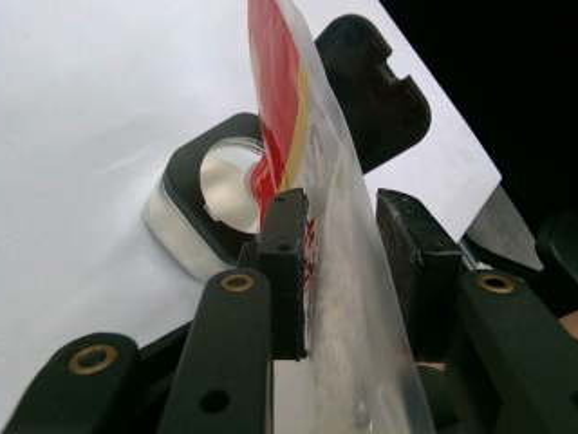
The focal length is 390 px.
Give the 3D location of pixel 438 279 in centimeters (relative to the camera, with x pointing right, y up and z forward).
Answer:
(3.0, -1.3, 7.8)

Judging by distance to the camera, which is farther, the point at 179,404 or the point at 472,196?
the point at 472,196

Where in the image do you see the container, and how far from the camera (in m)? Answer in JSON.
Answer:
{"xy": [208, 198], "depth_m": 0.209}

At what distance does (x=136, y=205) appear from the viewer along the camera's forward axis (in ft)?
0.882

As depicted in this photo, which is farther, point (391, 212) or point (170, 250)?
point (170, 250)

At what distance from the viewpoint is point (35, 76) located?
0.260m

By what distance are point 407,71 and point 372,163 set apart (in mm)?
286

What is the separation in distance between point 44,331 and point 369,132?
0.694ft

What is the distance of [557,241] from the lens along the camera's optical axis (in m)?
0.391

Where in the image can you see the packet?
[324, 181]

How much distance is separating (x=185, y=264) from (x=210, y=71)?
6.47 inches

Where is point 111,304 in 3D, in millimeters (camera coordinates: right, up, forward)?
(-110, -54, 245)

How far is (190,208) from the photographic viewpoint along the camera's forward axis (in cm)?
20.1

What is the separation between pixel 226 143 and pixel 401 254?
0.512 ft

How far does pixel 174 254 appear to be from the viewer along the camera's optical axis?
0.258 meters

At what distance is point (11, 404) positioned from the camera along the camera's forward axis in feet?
0.690

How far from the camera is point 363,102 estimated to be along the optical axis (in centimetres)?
19.5

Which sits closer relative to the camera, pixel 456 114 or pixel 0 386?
pixel 0 386

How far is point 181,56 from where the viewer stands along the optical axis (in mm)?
315
